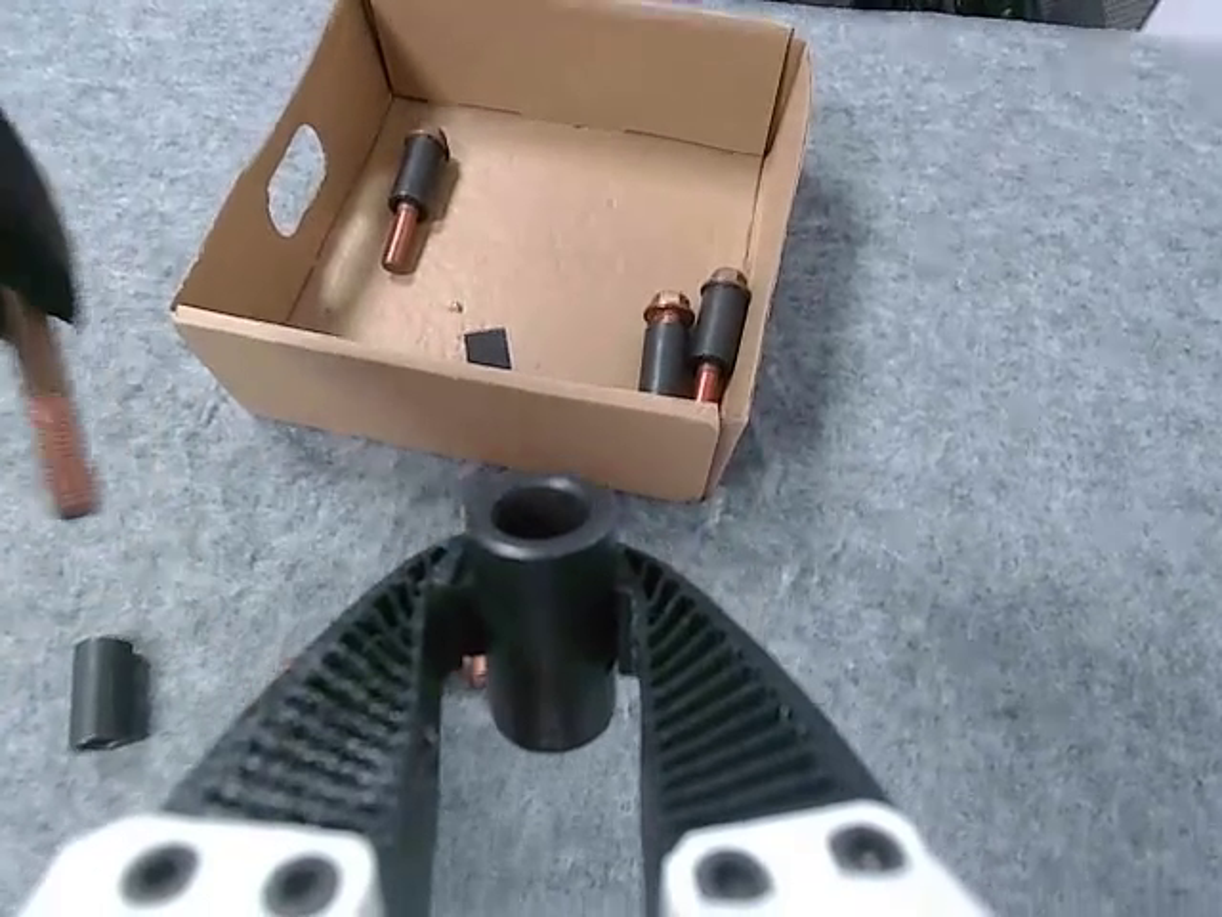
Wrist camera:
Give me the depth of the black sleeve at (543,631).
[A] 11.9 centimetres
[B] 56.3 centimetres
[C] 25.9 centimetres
[A] 11.9 centimetres
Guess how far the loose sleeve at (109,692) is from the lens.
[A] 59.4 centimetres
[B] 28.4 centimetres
[B] 28.4 centimetres
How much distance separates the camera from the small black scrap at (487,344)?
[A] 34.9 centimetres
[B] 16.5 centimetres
[A] 34.9 centimetres
